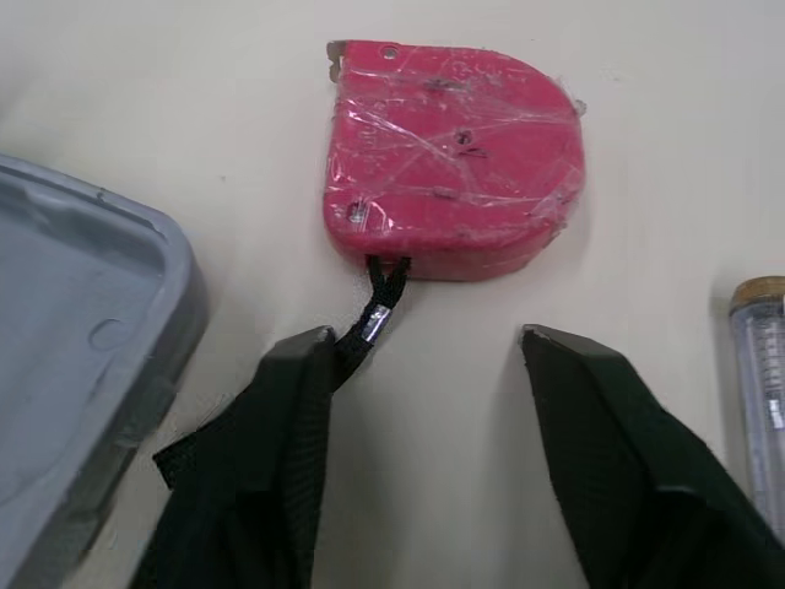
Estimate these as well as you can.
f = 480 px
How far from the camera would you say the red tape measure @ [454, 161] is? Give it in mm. Close to 104 millimeters.
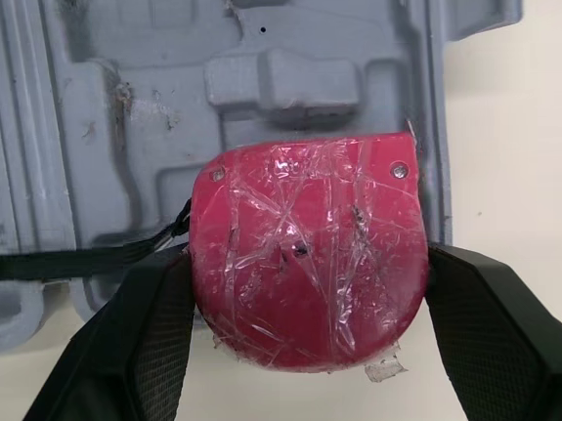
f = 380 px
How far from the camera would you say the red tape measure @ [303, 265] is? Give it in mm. Close to 87 millimeters.
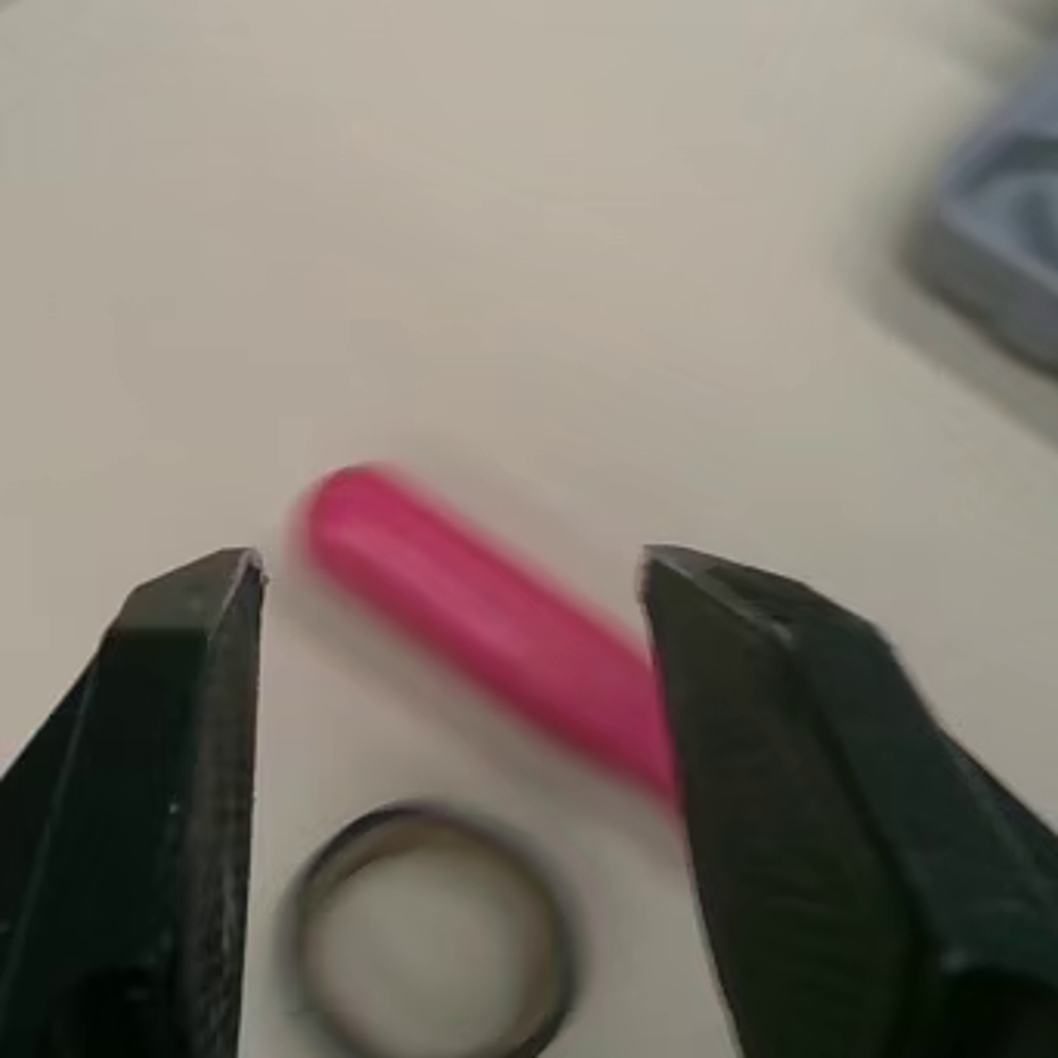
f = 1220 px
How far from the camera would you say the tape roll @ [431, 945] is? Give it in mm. Close to 181 millimeters.
